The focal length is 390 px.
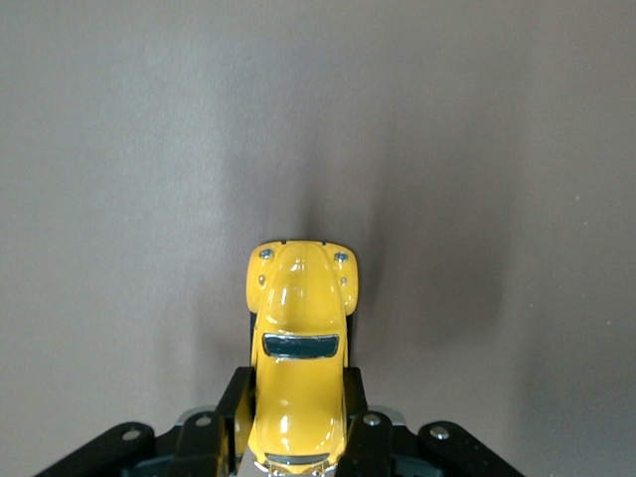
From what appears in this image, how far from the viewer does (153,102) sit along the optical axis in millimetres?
163

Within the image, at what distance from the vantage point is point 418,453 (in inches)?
4.25

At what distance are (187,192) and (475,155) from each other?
5.15 inches

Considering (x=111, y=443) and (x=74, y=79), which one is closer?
(x=111, y=443)

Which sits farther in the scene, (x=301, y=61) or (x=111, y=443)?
(x=301, y=61)

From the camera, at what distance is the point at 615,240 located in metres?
0.185

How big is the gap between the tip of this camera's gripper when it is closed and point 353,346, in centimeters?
3.4

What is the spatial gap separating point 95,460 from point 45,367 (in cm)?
10.2

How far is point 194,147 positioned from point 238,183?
0.96 inches

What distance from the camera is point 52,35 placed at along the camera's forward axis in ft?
0.517

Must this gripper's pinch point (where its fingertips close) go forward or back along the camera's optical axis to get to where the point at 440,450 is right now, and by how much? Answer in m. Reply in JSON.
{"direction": "back", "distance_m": 0.063}

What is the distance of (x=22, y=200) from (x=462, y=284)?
20.1 cm

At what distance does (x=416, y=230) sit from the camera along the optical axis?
17.7 centimetres

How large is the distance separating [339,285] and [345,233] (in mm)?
28

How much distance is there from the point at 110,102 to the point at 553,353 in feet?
0.776

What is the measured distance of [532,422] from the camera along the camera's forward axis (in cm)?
19.4

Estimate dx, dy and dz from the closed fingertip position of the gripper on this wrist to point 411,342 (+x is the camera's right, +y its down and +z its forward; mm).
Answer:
(54, -15, 20)

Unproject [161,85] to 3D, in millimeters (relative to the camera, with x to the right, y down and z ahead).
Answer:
(-68, -67, 163)

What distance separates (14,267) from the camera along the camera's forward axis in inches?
6.61

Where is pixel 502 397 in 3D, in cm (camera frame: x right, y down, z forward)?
(9.1, 7.8, 19.1)

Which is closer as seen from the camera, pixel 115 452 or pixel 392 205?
pixel 115 452

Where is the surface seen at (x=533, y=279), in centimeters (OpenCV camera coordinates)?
(10.2, 1.8, 18.5)

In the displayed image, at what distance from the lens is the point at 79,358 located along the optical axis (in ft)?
0.573

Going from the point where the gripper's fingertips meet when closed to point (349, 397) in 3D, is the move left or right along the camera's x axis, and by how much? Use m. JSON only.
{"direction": "right", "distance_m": 0.020}

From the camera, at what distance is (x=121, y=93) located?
0.532ft
